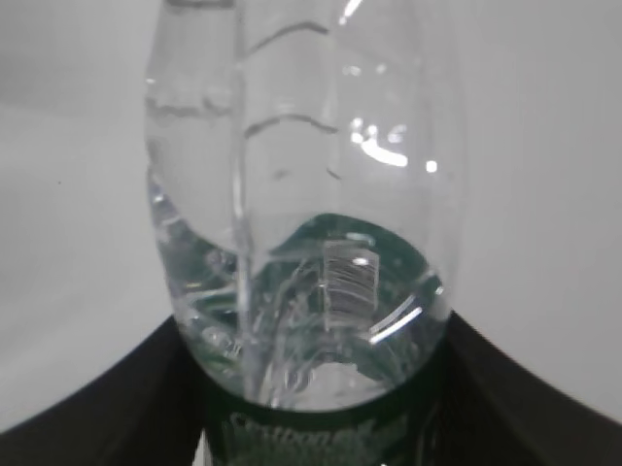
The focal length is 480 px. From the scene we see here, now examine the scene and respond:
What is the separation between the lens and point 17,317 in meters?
0.239

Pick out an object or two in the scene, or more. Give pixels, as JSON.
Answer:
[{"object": "bottle", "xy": [301, 224]}]

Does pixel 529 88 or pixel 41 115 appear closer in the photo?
pixel 41 115

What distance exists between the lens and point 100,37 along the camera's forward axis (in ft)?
0.923

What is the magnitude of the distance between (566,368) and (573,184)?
13.0cm

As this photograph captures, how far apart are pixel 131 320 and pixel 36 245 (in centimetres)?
11.0

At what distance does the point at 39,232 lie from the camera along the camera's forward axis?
0.813 ft

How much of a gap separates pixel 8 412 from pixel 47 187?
0.374 ft

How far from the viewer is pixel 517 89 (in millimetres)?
347

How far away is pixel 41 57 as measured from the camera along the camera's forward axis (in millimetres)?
240

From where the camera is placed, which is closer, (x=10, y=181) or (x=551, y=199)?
(x=10, y=181)

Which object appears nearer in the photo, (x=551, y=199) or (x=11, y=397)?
(x=11, y=397)

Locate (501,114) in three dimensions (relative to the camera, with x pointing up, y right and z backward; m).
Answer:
(0.073, 0.137, -0.347)

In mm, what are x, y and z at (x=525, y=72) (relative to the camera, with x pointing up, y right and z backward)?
(104, 153, -348)

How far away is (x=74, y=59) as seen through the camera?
0.861 ft

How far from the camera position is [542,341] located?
1.093 ft

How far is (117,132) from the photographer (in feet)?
1.000

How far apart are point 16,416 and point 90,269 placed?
85mm
